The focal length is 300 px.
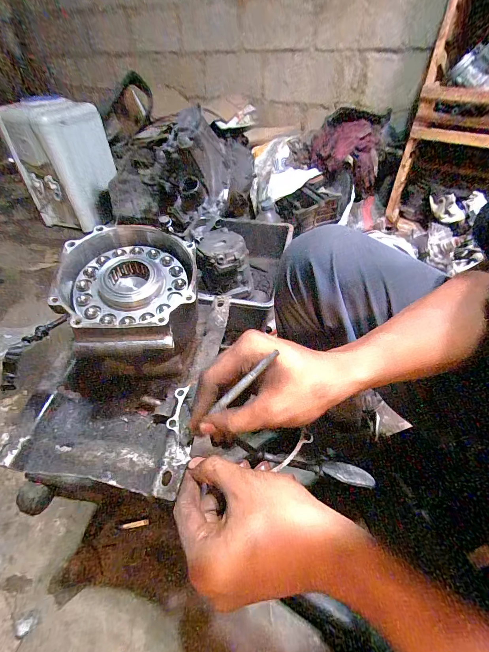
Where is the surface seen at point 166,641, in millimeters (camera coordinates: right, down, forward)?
(-121, 486, 461)

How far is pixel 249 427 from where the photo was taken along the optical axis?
9.20 inches

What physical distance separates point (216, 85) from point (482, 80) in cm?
121.8

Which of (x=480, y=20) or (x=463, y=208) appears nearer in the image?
(x=480, y=20)

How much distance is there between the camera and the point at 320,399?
0.775ft

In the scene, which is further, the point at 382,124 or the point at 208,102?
the point at 208,102

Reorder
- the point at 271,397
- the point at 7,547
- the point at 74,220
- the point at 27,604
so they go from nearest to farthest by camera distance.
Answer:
the point at 271,397, the point at 27,604, the point at 7,547, the point at 74,220

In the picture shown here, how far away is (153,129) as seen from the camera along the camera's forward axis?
1.262 meters

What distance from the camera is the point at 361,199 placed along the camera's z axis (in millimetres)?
1260

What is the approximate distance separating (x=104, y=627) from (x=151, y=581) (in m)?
0.083

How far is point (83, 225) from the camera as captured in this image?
1.441 m

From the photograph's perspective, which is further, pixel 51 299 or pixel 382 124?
pixel 382 124

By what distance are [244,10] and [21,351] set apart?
5.102 feet

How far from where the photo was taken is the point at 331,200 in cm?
119.4

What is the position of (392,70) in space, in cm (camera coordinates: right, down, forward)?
(62.1, -107.2, 125.6)

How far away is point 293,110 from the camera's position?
1.478m

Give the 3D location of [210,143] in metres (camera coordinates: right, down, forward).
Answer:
(-0.126, -0.680, 1.115)

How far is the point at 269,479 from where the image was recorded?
0.684 ft

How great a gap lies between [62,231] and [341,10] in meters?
1.586

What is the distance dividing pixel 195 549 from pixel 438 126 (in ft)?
4.491

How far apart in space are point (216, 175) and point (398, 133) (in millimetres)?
738

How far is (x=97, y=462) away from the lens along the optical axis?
270 mm

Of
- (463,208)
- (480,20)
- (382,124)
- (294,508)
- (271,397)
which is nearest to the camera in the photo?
(294,508)
